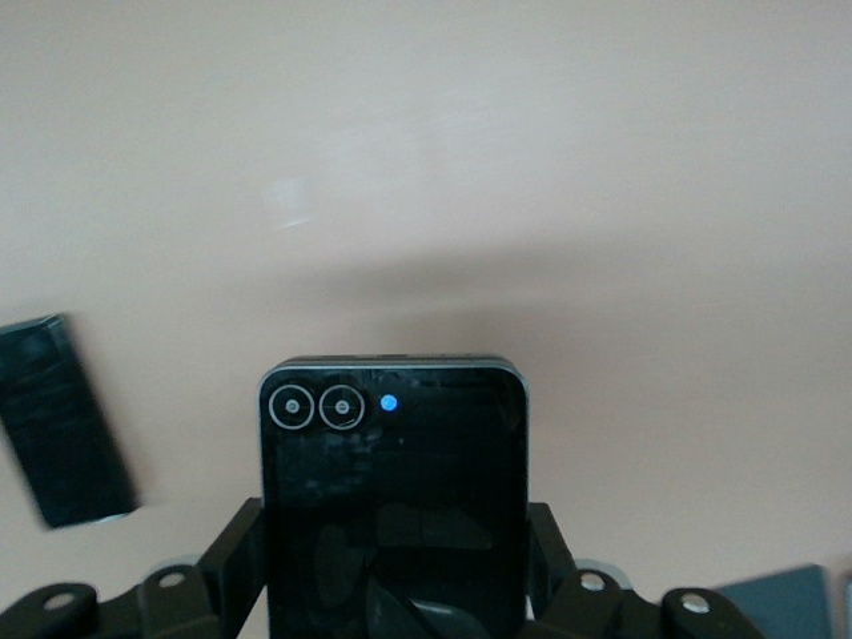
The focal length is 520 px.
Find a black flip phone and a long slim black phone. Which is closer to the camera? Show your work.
Black flip phone: pixel (393, 454), depth ~ 14.0 cm
Long slim black phone: pixel (60, 420), depth ~ 37.1 cm
Comparison: 14.0 < 37.1
Answer: black flip phone
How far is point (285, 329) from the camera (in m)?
0.363
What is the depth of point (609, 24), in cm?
31.4
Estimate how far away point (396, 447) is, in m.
0.140
